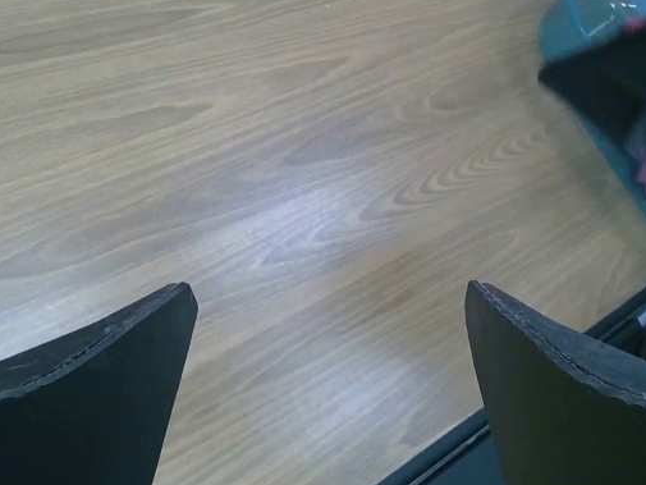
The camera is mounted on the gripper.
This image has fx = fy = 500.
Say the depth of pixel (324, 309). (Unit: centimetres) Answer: Maybe 38.6 cm.
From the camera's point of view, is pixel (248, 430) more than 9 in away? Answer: yes
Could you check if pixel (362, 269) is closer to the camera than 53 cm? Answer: yes
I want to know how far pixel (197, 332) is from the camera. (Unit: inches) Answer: Somewhere near 13.9 in.
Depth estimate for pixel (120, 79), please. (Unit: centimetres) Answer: Pixel (120, 79) sits about 37.5 cm away.
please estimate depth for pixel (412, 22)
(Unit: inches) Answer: Its depth is about 18.9 in.
